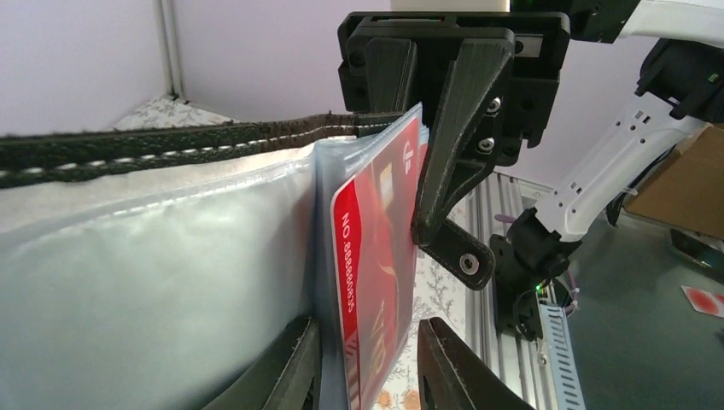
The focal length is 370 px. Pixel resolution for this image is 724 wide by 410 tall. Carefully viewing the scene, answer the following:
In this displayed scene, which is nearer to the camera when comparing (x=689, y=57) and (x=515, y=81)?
(x=515, y=81)

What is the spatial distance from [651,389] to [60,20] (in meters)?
1.021

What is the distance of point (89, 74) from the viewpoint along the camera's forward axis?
0.625m

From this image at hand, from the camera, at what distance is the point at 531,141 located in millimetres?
178

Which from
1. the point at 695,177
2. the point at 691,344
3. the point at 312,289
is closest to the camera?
the point at 312,289

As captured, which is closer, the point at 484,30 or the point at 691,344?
the point at 484,30

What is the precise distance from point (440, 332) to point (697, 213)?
1.011m

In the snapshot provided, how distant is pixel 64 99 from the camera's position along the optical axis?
592mm

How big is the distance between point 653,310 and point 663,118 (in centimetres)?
41.1

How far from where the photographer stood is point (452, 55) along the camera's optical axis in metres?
0.150

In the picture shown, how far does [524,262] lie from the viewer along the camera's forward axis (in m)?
0.544

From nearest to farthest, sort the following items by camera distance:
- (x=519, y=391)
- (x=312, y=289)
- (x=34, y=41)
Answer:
(x=312, y=289) → (x=519, y=391) → (x=34, y=41)

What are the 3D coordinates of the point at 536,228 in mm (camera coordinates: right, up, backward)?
(244, -34, -518)

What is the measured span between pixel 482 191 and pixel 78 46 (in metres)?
0.777

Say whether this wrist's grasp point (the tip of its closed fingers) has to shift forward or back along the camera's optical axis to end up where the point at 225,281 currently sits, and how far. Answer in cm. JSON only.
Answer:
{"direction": "back", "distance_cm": 2.2}

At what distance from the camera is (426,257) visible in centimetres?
62.5

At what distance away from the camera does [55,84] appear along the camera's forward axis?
1.866 ft

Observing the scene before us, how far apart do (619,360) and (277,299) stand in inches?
25.80

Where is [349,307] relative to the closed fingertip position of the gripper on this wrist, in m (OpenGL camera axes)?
(-0.005, 0.009, 0.004)

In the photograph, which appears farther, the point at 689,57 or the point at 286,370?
the point at 689,57

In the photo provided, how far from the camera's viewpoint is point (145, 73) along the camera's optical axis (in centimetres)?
75.3

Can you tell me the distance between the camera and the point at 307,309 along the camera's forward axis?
0.089 metres

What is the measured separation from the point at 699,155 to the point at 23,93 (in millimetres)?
1165

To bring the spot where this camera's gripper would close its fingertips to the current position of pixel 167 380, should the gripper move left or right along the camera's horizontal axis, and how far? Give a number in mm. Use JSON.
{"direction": "left", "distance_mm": 38}

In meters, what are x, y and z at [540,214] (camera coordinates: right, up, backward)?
(0.247, -0.015, -0.515)

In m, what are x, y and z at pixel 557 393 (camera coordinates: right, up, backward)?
(0.262, -0.255, -0.494)

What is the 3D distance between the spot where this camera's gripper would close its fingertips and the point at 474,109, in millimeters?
89
